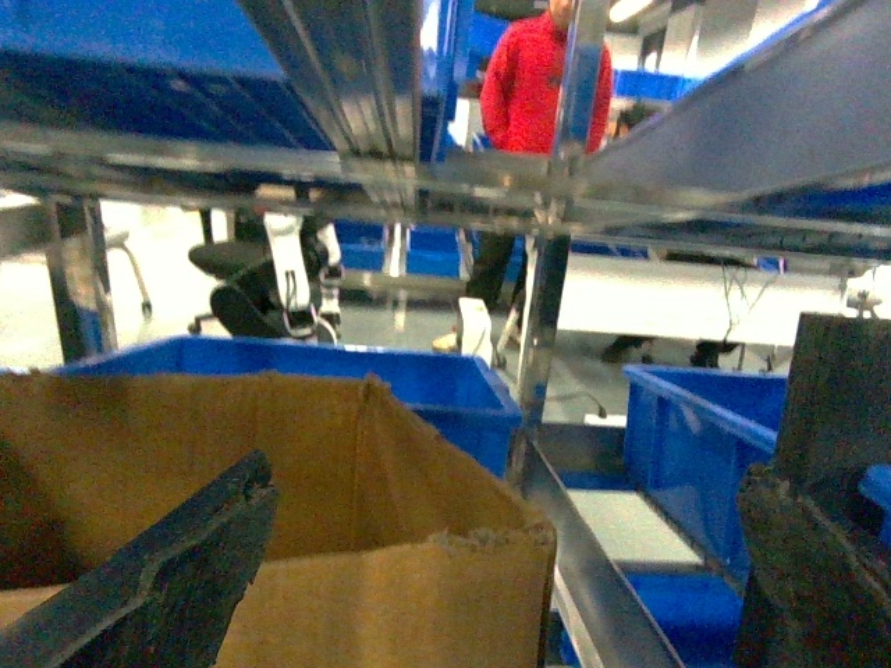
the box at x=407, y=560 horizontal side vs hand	left
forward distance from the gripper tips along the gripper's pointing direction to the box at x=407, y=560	5.8 cm
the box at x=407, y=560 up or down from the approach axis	down
